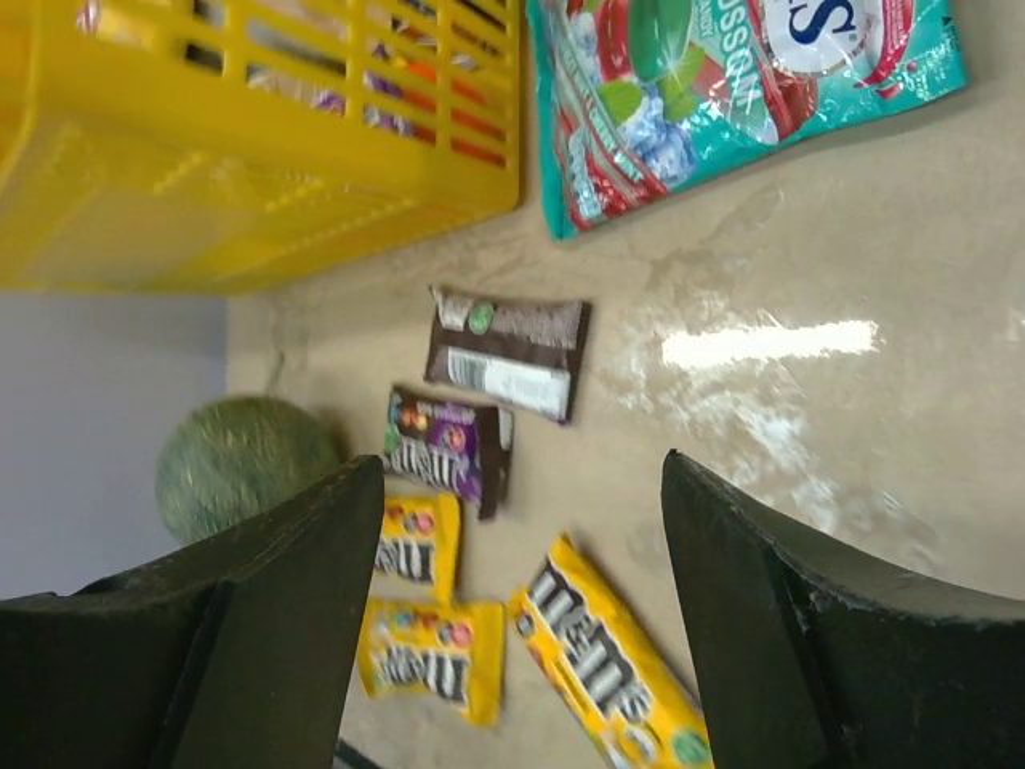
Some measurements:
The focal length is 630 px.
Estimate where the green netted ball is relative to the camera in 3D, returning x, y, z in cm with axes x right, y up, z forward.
(-17.8, -3.9, 39.4)

